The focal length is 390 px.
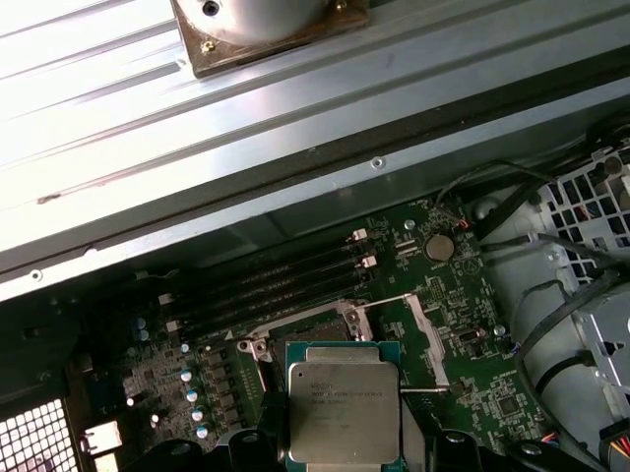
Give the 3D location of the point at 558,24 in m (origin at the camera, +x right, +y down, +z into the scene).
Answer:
(0.201, -0.180, 0.318)

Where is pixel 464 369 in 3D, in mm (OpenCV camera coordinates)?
(108, 93, 281)

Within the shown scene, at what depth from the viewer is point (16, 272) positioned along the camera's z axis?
0.485ft

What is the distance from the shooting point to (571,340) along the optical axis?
0.29 meters

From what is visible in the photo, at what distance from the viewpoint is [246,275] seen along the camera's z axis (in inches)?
11.57

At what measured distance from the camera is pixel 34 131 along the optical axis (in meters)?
0.33

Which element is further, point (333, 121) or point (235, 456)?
point (333, 121)

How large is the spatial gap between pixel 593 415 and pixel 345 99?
1.004 feet

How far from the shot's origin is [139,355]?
0.29 meters

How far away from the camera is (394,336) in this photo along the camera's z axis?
28.6 cm

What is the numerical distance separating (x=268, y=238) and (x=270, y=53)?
16.8 centimetres

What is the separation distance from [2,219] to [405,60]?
359 millimetres

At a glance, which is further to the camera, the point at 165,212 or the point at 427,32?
the point at 427,32

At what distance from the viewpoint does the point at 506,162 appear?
0.853 feet

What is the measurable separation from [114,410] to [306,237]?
0.615 ft

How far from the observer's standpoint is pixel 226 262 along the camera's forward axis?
0.967 ft

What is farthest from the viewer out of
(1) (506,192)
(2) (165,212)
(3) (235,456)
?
(1) (506,192)

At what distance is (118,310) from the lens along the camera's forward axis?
0.29 meters

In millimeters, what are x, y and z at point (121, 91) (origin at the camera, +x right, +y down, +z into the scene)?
(-166, -128, 331)

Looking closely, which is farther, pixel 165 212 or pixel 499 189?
pixel 499 189

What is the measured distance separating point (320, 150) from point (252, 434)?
10.0cm

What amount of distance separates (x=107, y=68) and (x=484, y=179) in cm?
32.9

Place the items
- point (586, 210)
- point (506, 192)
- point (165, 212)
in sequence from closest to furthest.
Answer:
point (165, 212), point (586, 210), point (506, 192)
